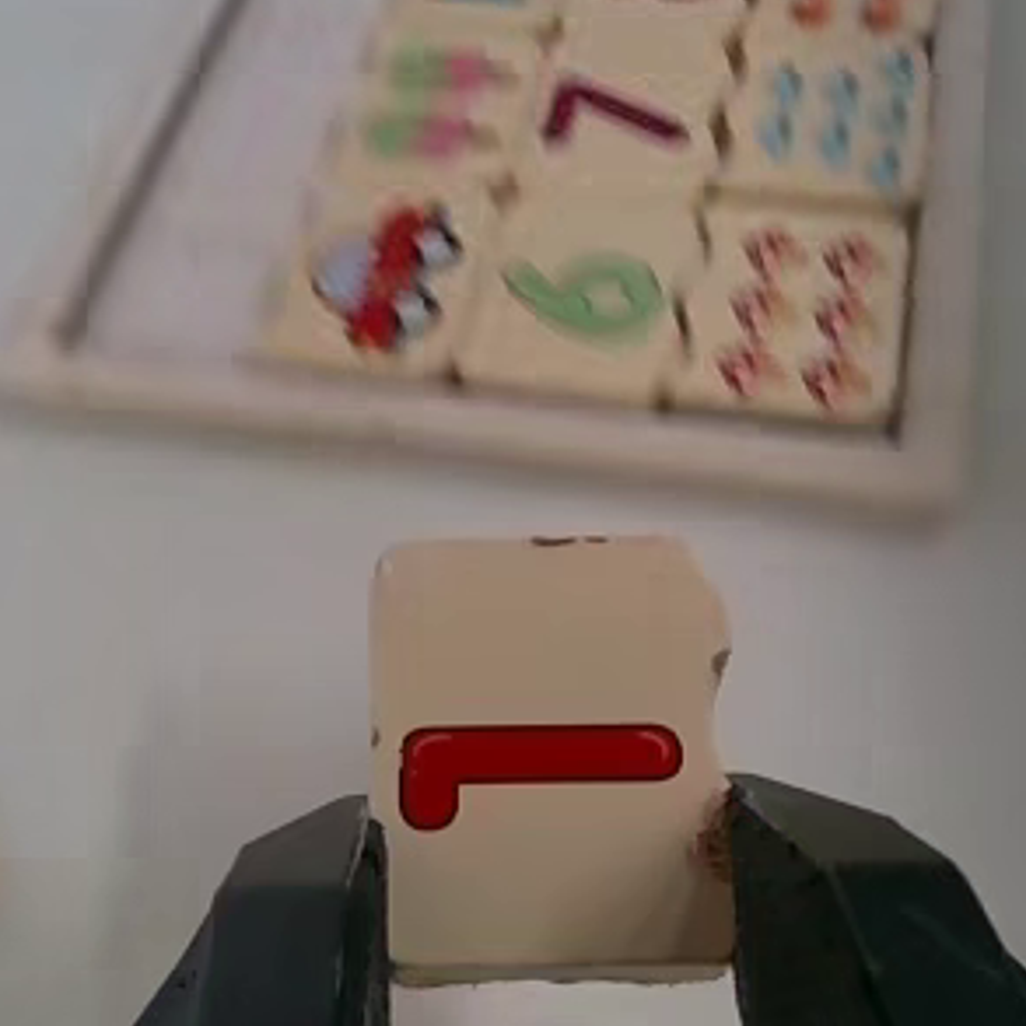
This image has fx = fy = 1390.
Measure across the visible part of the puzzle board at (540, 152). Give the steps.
Actual size ≈ 12.4 cm
Edges: (134, 126), (979, 182)
Apparent size = sqrt((979 - 134)^2 + (182 - 126)^2) = 847 px
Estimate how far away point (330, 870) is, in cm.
8.5
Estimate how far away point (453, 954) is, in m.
0.10
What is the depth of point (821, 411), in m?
0.17
